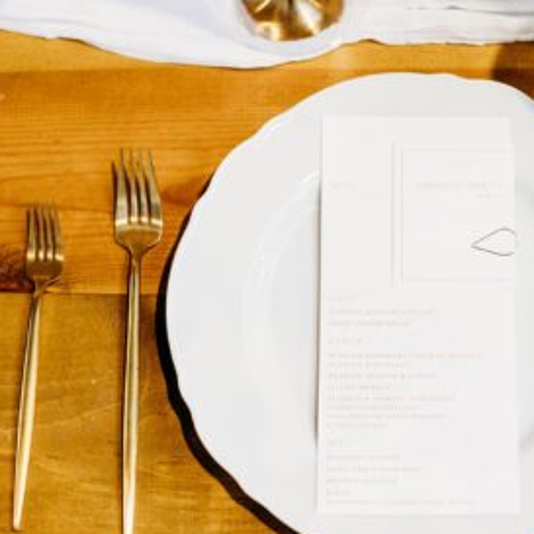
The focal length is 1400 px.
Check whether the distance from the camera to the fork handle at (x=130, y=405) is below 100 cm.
Yes

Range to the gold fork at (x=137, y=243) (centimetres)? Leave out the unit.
76.1

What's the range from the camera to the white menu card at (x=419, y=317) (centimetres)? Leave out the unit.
74.2

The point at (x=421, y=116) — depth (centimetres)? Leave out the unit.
77.1

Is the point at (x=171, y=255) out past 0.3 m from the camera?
Yes

